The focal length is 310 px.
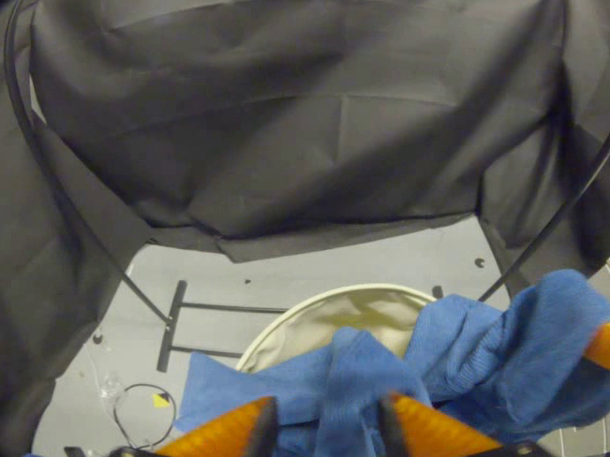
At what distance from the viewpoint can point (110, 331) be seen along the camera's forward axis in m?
0.865

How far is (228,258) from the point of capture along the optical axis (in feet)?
3.539

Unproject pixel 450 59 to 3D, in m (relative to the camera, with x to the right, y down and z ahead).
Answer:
(0.388, -0.545, 0.632)

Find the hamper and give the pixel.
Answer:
(326, 309)

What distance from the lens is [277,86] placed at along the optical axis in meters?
0.690

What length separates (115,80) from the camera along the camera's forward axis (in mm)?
591

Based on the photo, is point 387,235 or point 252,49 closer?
point 252,49

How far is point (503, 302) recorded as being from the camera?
0.945 metres

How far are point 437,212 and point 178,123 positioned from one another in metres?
0.974

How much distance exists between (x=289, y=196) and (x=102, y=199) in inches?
26.30

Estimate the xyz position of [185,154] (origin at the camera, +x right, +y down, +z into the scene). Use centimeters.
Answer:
(-35.4, -25.0, 81.4)

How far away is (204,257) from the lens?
3.580 ft

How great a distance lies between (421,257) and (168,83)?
105.0 centimetres

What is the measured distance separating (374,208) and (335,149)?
307 mm

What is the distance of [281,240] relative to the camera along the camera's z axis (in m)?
1.072

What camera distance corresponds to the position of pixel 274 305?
0.945 metres

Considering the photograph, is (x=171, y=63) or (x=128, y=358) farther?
(x=128, y=358)
